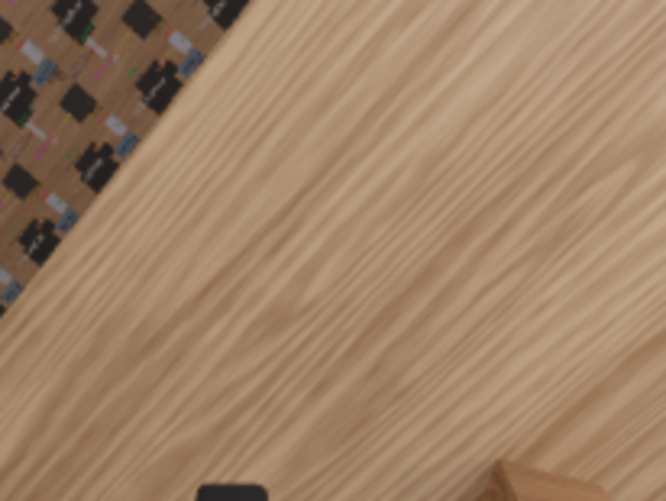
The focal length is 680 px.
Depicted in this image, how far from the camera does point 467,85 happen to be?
0.207 metres

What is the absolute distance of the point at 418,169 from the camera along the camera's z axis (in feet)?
0.693

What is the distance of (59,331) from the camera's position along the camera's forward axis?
0.723 ft

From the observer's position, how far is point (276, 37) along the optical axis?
0.670 feet

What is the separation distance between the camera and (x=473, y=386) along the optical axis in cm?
22.4

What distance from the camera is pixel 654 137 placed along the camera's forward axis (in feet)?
0.689

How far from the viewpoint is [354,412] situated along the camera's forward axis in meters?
0.226

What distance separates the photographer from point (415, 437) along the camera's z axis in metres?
0.228

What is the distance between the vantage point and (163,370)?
22.3cm
